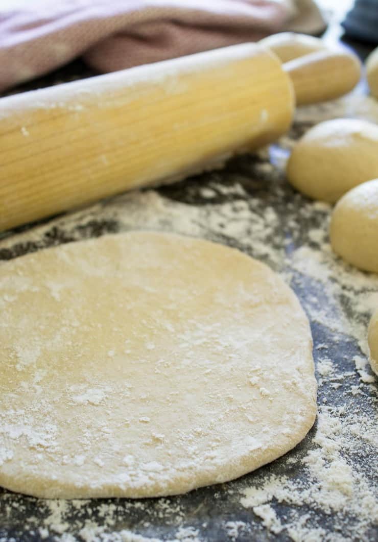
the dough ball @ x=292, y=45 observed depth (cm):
77
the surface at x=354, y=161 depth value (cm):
65
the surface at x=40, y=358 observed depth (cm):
54
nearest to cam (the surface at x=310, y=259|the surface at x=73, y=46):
surface at x=310, y=259
